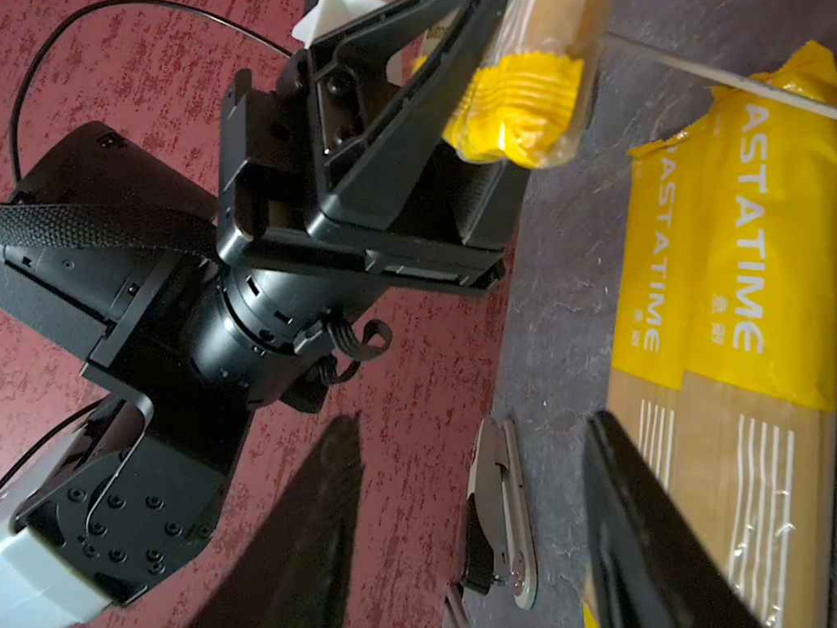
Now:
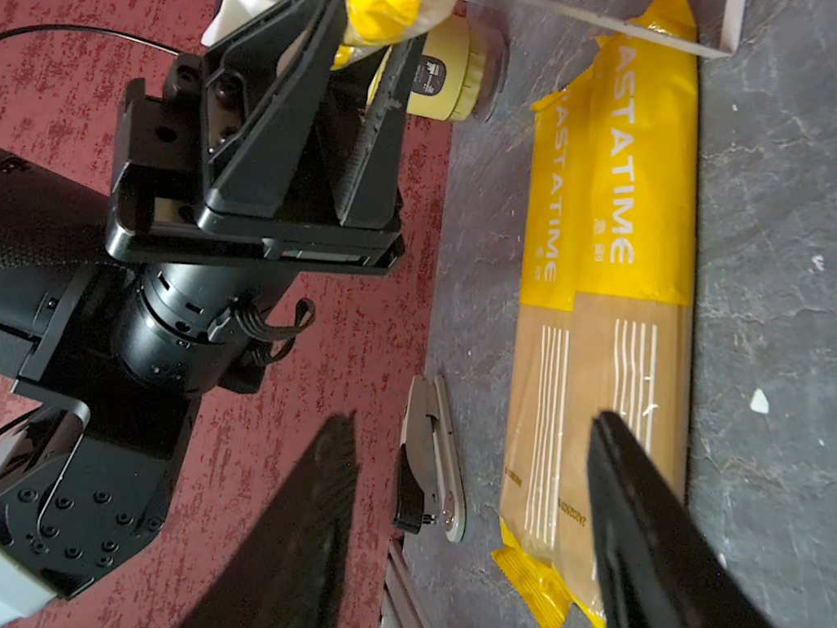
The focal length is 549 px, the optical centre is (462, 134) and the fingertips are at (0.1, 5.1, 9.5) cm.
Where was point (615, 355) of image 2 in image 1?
[739, 456]
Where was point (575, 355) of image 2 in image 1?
[683, 443]
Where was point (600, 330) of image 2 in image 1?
[718, 422]
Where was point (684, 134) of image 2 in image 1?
[827, 211]
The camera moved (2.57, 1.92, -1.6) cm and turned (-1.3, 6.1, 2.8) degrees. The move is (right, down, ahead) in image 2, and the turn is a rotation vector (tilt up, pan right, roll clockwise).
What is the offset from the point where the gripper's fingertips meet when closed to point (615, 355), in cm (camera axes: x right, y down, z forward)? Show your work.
Match in image 1: (739, 456)
Lens distortion: small
Without the rotation = (739, 456) rotated by (1.3, -6.1, -2.8) degrees = (680, 413)
Shift in x = 680 − 615 = 65 px
Pixels from centre = 680 − 462 = 218 px
Depth = (focal length × move right − pixels from centre × move ahead) / shift = (549 × 2.57 − 218 × (-1.6)) / 65 = (1410.93 − (-348.8)) / 65 = 1759.73 / 65 = 27.1 cm
Right of the camera ≈ 7.6 cm
Down from the camera ≈ 10.2 cm
From the fingertips = (right, down, depth) − fingertips = (7.6, 10.2, 27.1) − (0.1, 5.1, 9.5) = (7.5, 5.1, 17.6) cm
Between the fingers? no
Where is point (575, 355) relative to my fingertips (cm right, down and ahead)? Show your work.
Match in image 1: (683, 443)
Lens distortion: small
Without the rotation = (683, 443) rotated by (1.3, -6.1, -2.8) degrees = (629, 407)
Shift in x = 629 − 575 = 54 px
Pixels from centre = 629 − 462 = 167 px
Depth = (focal length × move right − pixels from centre × move ahead) / shift = (549 × 2.57 − 167 × (-1.6)) / 54 = (1410.93 − (-267.2)) / 54 = 1678.13 / 54 = 31.1 cm
Right of the camera ≈ 6.4 cm
Down from the camera ≈ 11.7 cm
From the fingertips = (right, down, depth) − fingertips = (6.4, 11.7, 31.1) − (0.1, 5.1, 9.5) = (6.3, 6.6, 21.6) cm
Between the fingers? no
